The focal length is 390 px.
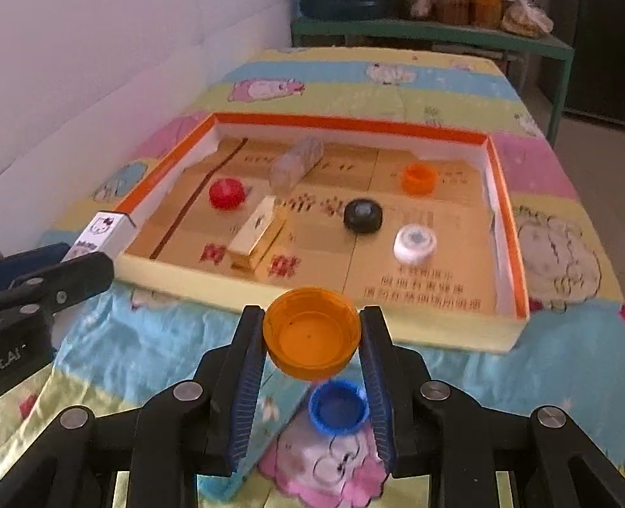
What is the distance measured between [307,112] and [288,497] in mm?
429

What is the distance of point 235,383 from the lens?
82mm

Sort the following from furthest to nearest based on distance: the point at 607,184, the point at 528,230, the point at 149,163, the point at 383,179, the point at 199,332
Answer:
the point at 607,184 → the point at 149,163 → the point at 383,179 → the point at 528,230 → the point at 199,332

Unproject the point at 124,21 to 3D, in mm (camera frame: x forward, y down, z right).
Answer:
(360, -271, -227)

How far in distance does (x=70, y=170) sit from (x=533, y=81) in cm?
245.0

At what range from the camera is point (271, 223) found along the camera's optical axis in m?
0.280

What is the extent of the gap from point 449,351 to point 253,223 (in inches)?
6.28

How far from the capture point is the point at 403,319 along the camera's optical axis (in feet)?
0.681

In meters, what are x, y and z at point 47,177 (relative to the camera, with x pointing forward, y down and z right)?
(0.311, -0.069, -0.262)

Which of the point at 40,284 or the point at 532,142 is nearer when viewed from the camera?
the point at 40,284

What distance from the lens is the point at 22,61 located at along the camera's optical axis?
244 mm

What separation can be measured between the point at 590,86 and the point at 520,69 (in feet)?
1.356

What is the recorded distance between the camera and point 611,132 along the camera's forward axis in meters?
1.538

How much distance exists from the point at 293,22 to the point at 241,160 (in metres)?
0.777

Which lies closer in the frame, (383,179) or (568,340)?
(568,340)

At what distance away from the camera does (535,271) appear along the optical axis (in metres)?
0.254

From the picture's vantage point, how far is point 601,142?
1.459 m

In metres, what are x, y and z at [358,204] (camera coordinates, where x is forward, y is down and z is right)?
(0.291, -0.038, 0.035)

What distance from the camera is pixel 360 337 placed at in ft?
0.368

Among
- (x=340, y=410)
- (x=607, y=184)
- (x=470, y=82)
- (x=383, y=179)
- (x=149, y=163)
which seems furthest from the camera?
(x=607, y=184)

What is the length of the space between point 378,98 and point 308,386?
0.417 metres

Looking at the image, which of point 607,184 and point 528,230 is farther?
point 607,184

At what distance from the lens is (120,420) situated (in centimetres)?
7.0
